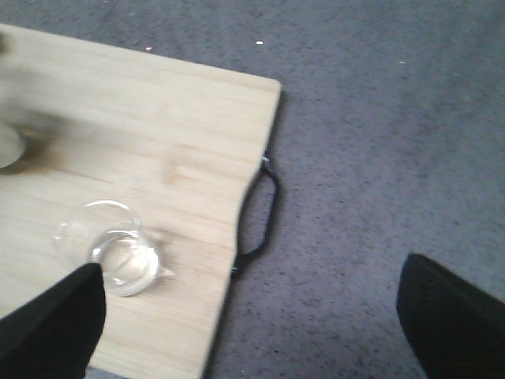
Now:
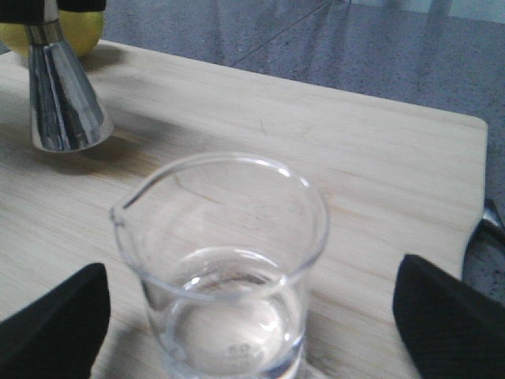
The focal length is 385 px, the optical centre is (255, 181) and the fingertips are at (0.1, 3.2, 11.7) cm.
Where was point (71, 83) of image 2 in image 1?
out of view
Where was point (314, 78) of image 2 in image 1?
[171, 34]
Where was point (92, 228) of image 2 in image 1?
[39, 213]
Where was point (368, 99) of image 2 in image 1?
[204, 70]
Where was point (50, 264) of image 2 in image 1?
[25, 240]
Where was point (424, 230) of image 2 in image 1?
[226, 183]
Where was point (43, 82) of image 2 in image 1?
out of view
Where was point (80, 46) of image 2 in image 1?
out of view
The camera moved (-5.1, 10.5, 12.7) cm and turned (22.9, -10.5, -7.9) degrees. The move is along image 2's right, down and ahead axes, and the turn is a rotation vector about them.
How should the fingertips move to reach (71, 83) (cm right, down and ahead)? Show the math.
In image 1: out of view, so can't triangulate
Depth: about 18.4 cm
Right of the camera = (x - centre x) * depth / focal length = (71 - 255) * 18.4 / 385 = -8.8 cm
Down from the camera = (y - centre y) * depth / focal length = (83 - 181) * 18.4 / 385 = -4.7 cm
From the fingertips = (right, down, depth) - fingertips = (-8.8, -4.7, 18.4) - (0.1, 3.2, 11.7) = (-8.9, -7.9, 6.7) cm
Between the fingers? no
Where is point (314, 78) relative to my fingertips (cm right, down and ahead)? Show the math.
In image 1: (171, 34)
Lens distortion: small
Corrected for the turn = (171, 34) rotated by (-22.9, 10.5, 7.9) degrees = (256, 191)
Parallax in y = 191 - 78 = 113 px
Pixels from centre = 191 - 181 = 10 px
Depth = (focal length * move down - pixels from centre * move ahead) / parallax = (385 * 10.5 - 10 * 12.7) / 113 = (4042.5 - 127) / 113 = 3915.5 / 113 = 34.7 cm
Right of the camera = (x - centre x) * depth / focal length = (314 - 255) * 34.7 / 385 = 5.3 cm
Down from the camera = (y - centre y) * depth / focal length = (78 - 181) * 34.7 / 385 = -9.3 cm
From the fingertips = (right, down, depth) - fingertips = (5.3, -9.3, 34.7) - (0.1, 3.2, 11.7) = (5.2, -12.5, 23.0) cm
Between the fingers? no
